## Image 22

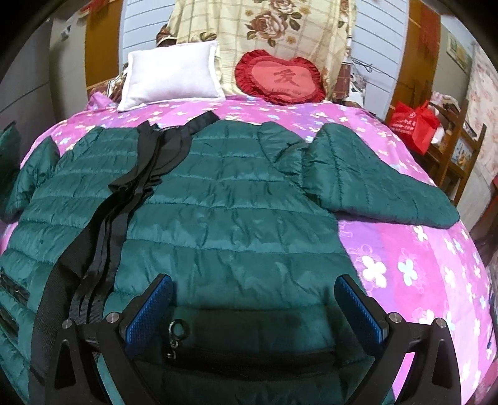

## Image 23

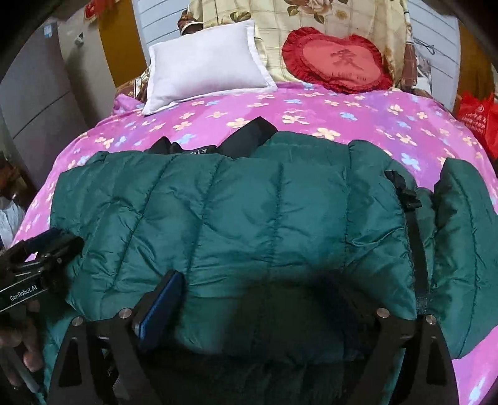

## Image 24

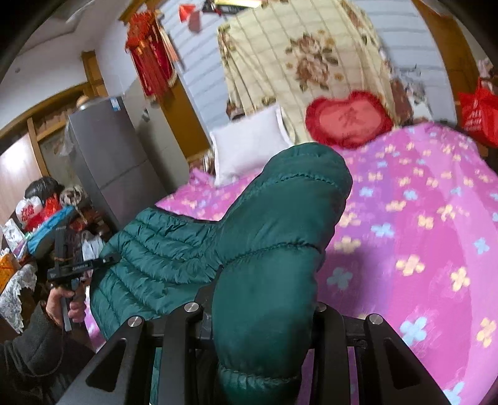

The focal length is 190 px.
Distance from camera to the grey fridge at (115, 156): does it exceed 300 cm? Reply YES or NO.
NO

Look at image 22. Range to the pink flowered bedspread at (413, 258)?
I'd say 18.6 cm.

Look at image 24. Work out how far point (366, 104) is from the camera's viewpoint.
Its depth is about 69.9 cm.

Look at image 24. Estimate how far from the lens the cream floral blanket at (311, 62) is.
69.6 cm from the camera.

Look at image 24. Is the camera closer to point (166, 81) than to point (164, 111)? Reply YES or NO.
YES

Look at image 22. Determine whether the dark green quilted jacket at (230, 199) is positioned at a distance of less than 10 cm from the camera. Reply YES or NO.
NO

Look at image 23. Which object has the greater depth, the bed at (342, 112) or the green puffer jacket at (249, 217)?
The bed is further.

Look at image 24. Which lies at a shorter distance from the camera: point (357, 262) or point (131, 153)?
That would be point (357, 262).

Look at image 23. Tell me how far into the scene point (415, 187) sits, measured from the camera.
The camera is 12.4 cm from point (415, 187).

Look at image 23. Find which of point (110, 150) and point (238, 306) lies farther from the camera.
Probably point (110, 150).

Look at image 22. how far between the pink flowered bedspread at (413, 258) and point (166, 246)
I'd say 29.3 cm.

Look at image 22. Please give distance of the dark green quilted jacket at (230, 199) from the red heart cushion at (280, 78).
Around 85.5 cm, point to point.

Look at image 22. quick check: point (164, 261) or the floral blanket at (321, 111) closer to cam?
It looks like point (164, 261) is nearer.

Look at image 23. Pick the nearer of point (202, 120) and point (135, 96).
Point (202, 120) is closer.

